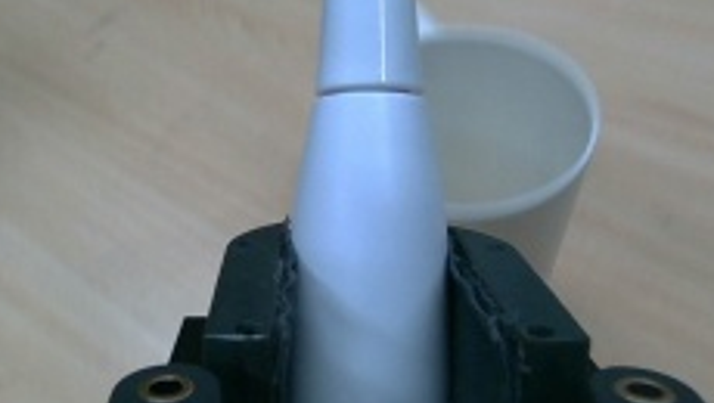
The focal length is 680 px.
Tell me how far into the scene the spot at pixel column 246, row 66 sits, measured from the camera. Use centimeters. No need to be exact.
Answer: 38 cm
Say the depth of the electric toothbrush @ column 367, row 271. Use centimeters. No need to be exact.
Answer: 9 cm
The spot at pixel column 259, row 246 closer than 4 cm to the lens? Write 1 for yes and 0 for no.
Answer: 0
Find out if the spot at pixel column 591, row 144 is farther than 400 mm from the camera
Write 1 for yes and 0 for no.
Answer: 0
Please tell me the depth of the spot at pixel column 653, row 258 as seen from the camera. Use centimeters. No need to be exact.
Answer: 28 cm
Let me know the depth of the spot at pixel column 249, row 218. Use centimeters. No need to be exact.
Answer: 31 cm
